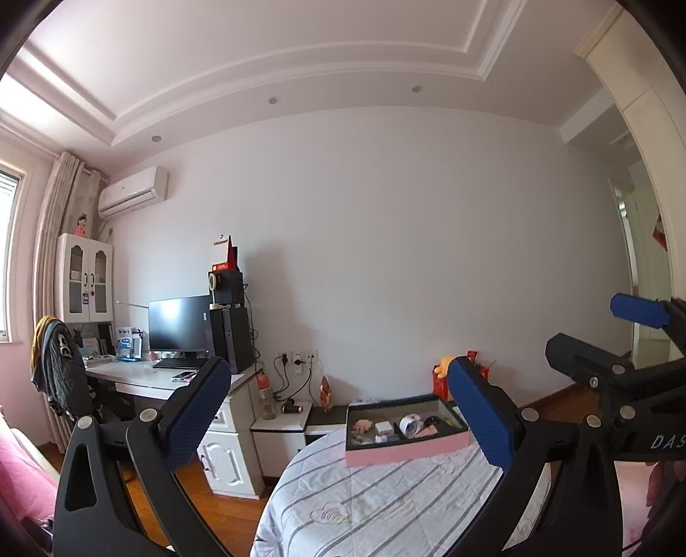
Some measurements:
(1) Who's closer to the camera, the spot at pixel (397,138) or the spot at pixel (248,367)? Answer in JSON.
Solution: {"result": "spot at pixel (248,367)"}
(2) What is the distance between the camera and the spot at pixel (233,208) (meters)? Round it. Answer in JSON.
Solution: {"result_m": 1.8}
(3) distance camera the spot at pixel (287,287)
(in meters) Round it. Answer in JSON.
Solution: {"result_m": 1.7}
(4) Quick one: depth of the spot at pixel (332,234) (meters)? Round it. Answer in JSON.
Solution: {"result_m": 1.7}
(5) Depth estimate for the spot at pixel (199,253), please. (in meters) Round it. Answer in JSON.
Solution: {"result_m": 1.7}
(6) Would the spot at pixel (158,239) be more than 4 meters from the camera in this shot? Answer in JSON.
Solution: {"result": false}
